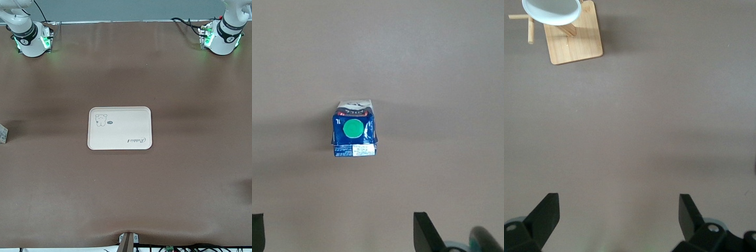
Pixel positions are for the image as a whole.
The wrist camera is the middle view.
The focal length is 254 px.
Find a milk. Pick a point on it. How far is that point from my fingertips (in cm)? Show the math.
Where the fingertips would meet: pixel (338, 216), depth ≈ 16.4 cm
Milk: pixel (354, 129), depth ≈ 42.6 cm
Ahead = object depth − fingertip depth = 42.6 − 16.4 = 26.2 cm
Right of the fingertips ≈ 0.9 cm
Down from the fingertips ≈ -5.1 cm
Total distance = √(ahead² + right² + down²) = √(26.2² + 0.9² + (-5.1)²) = 26.7 cm
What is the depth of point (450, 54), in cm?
59.9
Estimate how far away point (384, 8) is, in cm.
58.2
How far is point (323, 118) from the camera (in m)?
0.628
